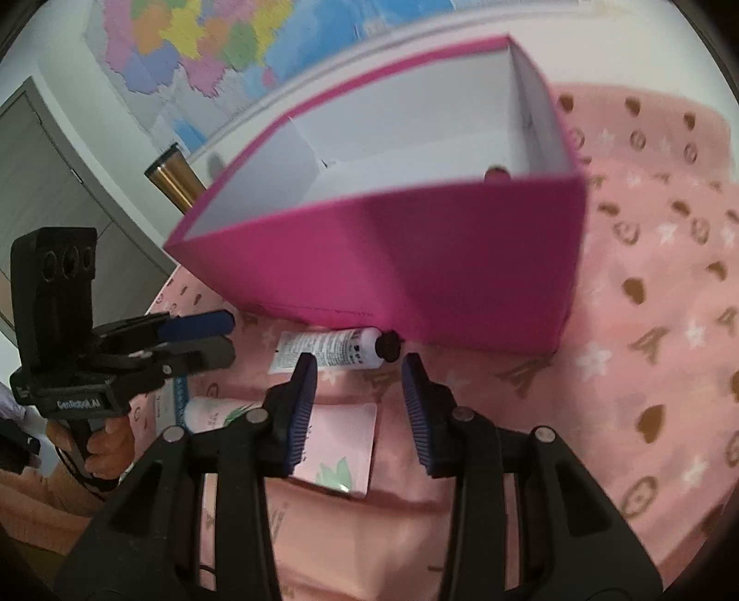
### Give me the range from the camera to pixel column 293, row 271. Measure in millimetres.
138mm

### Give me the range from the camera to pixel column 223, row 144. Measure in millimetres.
470mm

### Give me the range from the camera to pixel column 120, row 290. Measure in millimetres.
1042mm

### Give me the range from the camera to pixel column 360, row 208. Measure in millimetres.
81mm

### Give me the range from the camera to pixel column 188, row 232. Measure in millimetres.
232mm

